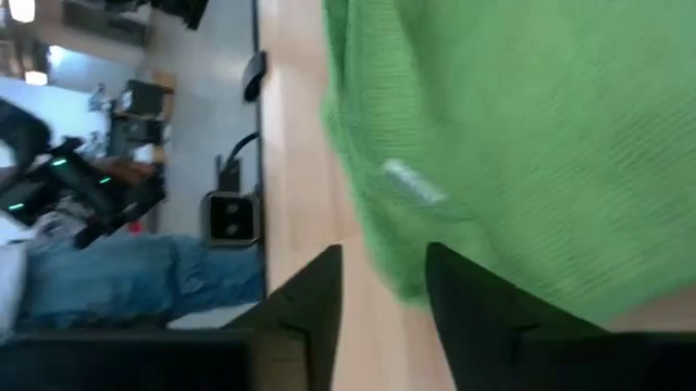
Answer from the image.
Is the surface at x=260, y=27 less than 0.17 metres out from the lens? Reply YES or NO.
NO
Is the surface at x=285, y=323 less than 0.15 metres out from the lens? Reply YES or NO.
YES
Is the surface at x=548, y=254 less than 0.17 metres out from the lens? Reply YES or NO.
YES
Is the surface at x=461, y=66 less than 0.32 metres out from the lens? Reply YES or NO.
YES
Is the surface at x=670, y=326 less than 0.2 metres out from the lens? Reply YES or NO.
YES
